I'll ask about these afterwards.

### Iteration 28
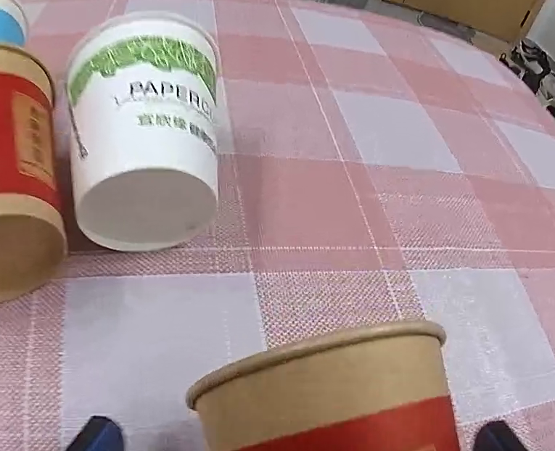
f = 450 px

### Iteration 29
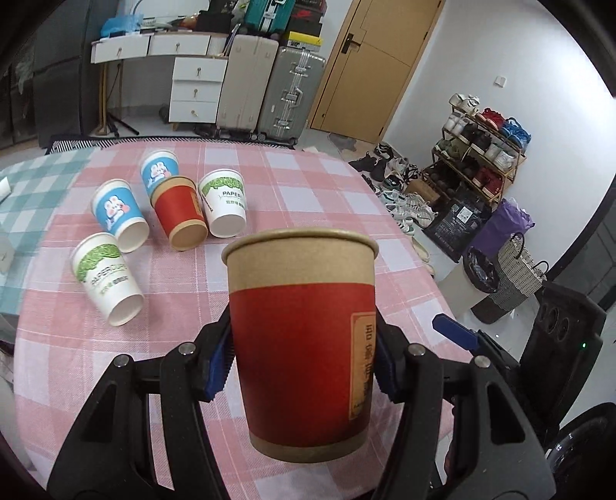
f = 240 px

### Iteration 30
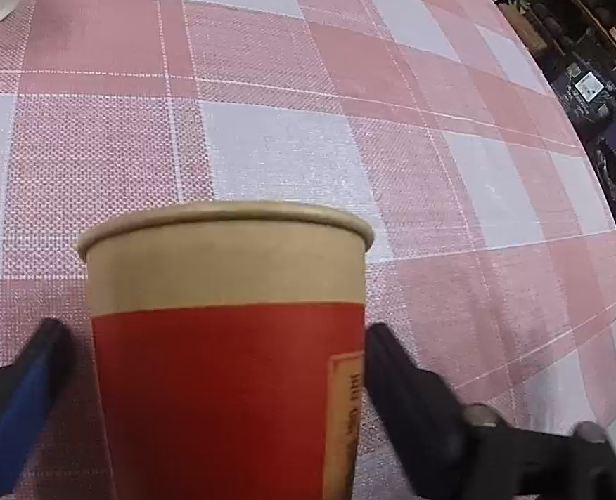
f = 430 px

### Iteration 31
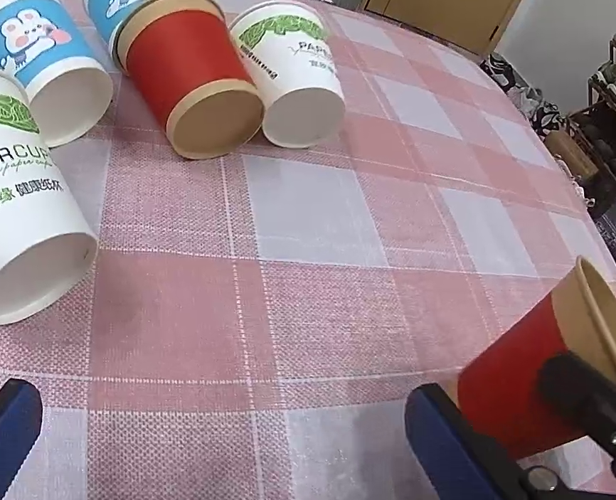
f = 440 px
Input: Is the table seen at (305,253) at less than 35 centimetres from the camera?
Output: yes
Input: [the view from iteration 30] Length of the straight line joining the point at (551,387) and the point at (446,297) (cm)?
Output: Estimated: 10.1 centimetres.
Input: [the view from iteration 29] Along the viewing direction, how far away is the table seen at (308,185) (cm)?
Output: Estimated at 50.7 centimetres.
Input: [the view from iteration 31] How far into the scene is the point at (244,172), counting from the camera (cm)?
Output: About 24.4 centimetres.
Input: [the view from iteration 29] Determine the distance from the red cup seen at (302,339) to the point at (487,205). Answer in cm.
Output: The distance is about 174.9 centimetres.
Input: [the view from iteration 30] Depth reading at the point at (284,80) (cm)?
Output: 20.2 centimetres.
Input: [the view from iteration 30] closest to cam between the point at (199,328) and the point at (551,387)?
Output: The point at (199,328) is closer to the camera.
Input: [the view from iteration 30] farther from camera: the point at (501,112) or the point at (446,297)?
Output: My answer is the point at (501,112).
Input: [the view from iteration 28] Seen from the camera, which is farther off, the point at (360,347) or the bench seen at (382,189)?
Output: The bench seen at (382,189) is deeper.
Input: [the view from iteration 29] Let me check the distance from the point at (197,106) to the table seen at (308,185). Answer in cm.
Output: About 135.5 centimetres, straight-line.
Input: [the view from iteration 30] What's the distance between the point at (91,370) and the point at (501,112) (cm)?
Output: approx 32.3 centimetres
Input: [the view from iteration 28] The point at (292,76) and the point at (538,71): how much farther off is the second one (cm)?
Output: 161.8 centimetres behind.
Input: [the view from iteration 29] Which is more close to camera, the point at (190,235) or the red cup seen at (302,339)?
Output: The red cup seen at (302,339), I think.
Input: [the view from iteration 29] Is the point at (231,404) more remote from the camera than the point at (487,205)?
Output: no
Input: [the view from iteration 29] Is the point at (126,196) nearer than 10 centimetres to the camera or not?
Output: no
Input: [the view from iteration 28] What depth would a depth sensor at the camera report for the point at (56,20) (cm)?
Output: I'd estimate 30.8 centimetres.
